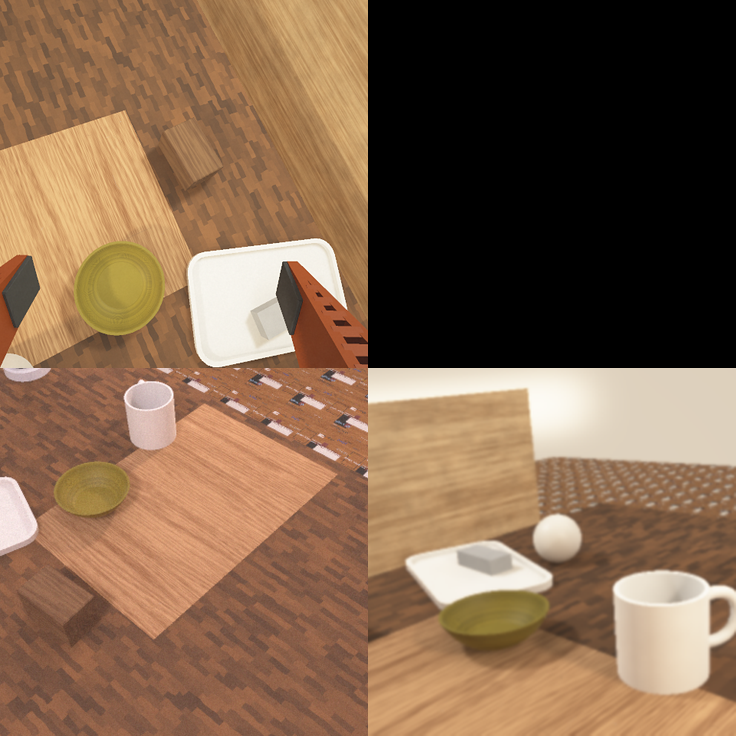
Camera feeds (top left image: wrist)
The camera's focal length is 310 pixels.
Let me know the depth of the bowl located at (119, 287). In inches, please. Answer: 15.7 in.
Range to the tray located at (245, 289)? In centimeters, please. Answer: 43.6 cm.
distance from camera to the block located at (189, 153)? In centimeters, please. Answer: 41.7 cm.
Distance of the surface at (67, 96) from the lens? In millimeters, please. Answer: 455 mm.
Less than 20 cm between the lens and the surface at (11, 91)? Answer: No.
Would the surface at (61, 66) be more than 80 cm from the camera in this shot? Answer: No.
